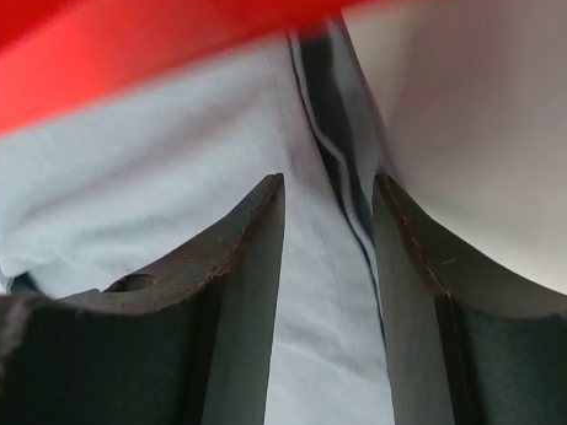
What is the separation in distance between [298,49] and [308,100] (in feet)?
0.052

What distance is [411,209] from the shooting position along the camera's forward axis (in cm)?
11.0

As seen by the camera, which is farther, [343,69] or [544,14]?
[343,69]

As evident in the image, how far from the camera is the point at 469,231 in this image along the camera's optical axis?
13.9 centimetres

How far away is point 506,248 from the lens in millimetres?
135

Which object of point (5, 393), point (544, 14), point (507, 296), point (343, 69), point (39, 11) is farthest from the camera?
point (39, 11)

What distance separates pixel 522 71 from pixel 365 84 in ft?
0.143

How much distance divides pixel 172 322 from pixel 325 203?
11.7 cm

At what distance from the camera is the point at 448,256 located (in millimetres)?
83

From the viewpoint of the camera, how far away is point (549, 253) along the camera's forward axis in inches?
5.01

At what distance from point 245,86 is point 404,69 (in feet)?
0.195

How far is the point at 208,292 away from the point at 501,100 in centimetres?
9.3

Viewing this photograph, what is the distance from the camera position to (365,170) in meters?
0.153

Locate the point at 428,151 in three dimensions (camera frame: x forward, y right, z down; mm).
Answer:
(136, 42, -18)

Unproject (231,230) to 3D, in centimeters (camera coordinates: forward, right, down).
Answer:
(10.0, -1.0, 0.4)

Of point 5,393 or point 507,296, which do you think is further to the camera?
point 507,296

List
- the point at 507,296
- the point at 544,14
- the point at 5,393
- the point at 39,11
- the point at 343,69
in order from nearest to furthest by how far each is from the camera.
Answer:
1. the point at 5,393
2. the point at 507,296
3. the point at 544,14
4. the point at 343,69
5. the point at 39,11

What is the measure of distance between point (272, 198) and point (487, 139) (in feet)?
0.197

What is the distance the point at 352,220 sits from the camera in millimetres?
170

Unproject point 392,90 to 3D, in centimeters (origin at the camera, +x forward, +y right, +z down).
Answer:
(13.5, 3.2, -3.5)

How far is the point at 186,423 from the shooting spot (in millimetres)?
65

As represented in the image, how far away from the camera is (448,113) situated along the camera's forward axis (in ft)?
0.419

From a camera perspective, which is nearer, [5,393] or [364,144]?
[5,393]
